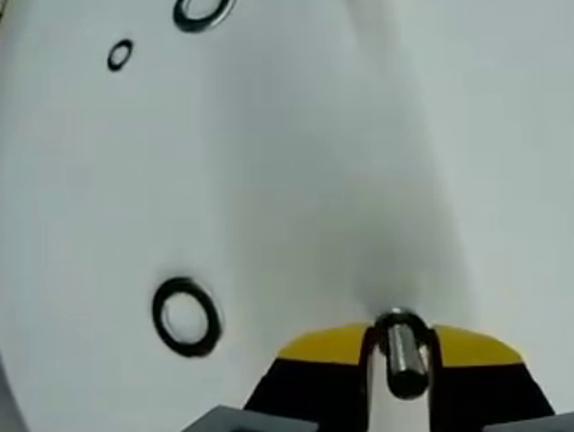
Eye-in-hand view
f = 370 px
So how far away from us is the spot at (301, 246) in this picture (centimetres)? Looks like 14.4 cm.
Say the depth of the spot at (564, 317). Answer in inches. 4.6 in, roughly.
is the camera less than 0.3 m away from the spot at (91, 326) Yep.
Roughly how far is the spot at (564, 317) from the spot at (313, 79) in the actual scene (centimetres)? Roughly 14.7 cm.
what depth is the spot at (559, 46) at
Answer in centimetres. Looks like 12.3 cm.
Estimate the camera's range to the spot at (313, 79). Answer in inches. It's about 5.9 in away.
